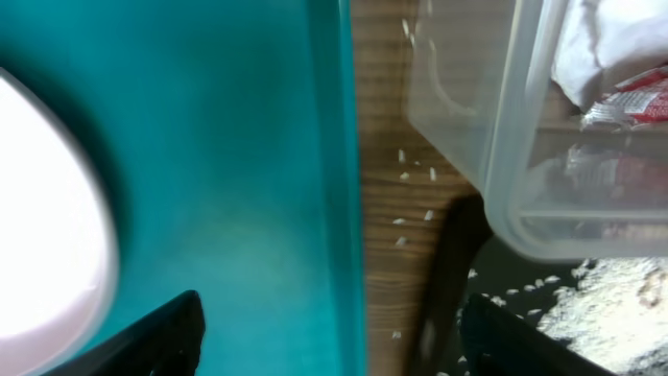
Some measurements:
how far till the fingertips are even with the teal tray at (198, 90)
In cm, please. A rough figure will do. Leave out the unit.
8

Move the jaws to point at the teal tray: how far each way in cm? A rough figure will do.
left by 6 and up by 5

